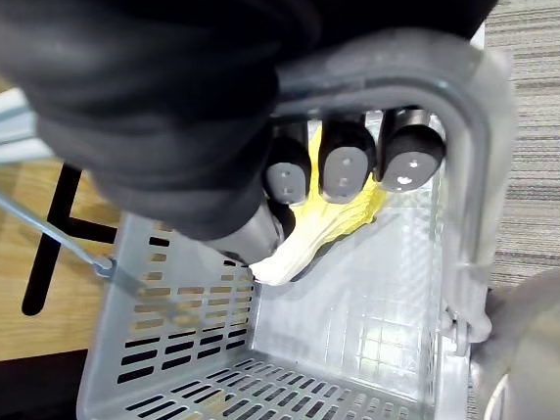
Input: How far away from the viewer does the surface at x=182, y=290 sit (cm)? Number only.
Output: 30.2
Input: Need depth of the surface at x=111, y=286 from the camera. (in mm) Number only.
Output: 248
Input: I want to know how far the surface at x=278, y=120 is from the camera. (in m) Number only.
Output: 0.072
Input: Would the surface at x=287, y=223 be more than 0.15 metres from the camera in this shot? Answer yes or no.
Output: no
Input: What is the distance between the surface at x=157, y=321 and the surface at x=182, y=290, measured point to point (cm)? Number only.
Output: 3.6
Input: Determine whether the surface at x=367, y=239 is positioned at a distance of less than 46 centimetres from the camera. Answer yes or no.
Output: yes
